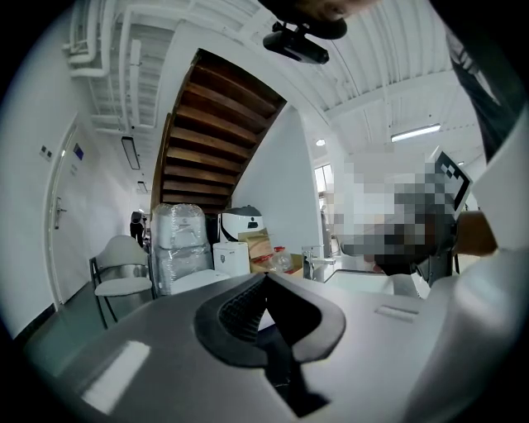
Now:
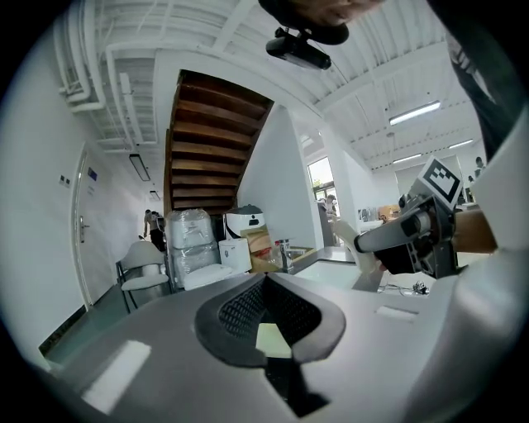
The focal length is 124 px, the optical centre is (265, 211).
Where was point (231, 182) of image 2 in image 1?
[229, 180]
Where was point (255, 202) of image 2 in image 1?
[254, 204]
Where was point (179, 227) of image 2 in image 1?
[169, 223]
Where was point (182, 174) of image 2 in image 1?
[177, 165]
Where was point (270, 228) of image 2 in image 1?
[270, 233]
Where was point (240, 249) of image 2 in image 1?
[240, 254]
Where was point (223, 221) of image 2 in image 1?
[218, 221]
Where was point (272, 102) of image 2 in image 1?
[285, 101]
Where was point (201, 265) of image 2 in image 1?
[190, 270]
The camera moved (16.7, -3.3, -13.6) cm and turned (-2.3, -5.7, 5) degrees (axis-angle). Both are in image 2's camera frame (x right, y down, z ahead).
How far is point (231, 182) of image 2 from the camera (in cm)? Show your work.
Same point in image 1: (229, 180)
Lens distortion: small
Without the rotation = (229, 180) rotated by (2.3, 5.7, -5) degrees = (239, 178)
Disparity in x = 239 − 231 = 8 px, too small to triangulate
Depth ≈ 232.7 cm
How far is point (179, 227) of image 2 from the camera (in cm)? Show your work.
Same point in image 1: (169, 223)
Lens distortion: too large to triangulate
Depth ≈ 123.7 cm
